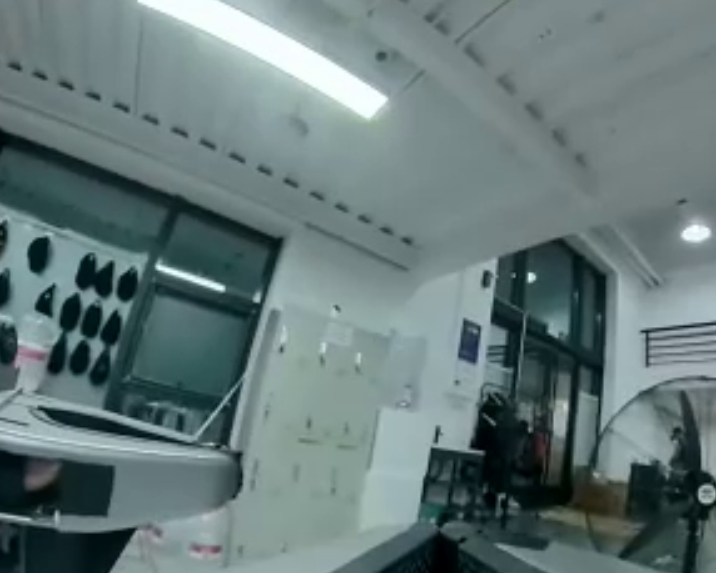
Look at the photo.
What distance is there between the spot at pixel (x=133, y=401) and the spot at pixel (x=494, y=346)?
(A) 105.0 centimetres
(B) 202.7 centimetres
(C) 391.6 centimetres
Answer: (C)
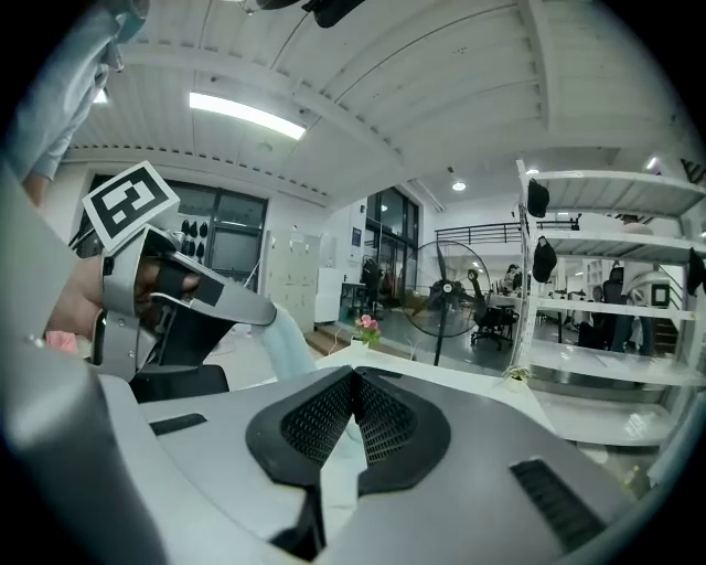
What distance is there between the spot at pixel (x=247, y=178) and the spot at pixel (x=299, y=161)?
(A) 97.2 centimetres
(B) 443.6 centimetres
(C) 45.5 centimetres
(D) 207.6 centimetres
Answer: (A)
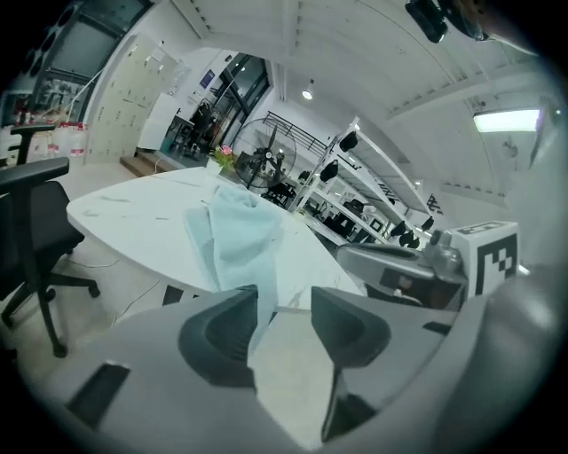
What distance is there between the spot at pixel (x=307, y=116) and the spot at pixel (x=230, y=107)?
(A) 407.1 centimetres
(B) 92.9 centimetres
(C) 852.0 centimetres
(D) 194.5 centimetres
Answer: (A)
